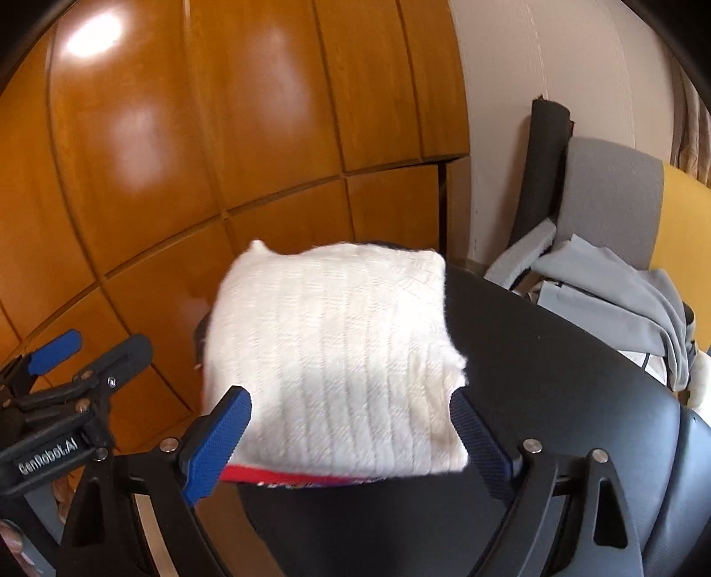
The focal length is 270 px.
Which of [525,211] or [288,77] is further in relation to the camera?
[525,211]

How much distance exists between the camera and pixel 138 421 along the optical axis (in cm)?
72.3

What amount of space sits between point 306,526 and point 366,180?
90.1 centimetres

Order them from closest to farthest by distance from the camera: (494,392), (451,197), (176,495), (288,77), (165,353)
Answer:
(176,495)
(494,392)
(288,77)
(165,353)
(451,197)

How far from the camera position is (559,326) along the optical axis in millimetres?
387

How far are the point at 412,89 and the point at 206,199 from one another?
0.815 meters

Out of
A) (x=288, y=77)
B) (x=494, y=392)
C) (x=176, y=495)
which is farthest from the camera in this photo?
(x=288, y=77)

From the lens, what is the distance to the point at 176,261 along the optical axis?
0.624 meters

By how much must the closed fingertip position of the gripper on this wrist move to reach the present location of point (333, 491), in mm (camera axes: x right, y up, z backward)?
(-20, -171, -130)

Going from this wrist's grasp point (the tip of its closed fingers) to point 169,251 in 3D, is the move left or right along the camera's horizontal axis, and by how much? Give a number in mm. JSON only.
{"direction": "left", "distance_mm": 479}

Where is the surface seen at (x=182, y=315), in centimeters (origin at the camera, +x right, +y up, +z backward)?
(-49.0, -2.2, -69.9)

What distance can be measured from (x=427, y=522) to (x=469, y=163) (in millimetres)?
1369

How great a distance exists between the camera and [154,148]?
45.3 centimetres

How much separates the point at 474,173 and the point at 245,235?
111.5cm

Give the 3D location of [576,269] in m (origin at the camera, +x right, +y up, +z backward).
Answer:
(0.607, 0.104, -0.544)

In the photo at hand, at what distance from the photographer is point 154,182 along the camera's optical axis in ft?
1.630

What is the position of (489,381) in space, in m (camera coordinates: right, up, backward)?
(0.196, -0.102, -0.341)

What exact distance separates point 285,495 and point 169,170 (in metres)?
0.719

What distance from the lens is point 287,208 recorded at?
0.746m

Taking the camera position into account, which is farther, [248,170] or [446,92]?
[446,92]

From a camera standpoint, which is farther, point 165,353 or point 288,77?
point 165,353

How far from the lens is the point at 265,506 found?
0.248 m

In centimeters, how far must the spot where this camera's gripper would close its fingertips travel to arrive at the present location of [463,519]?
23.4

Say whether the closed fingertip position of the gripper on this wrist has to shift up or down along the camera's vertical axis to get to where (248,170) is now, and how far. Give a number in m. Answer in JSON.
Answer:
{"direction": "up", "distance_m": 0.406}

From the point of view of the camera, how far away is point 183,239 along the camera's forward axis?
611mm

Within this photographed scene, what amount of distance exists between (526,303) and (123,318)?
99.2cm

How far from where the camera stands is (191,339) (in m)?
0.745
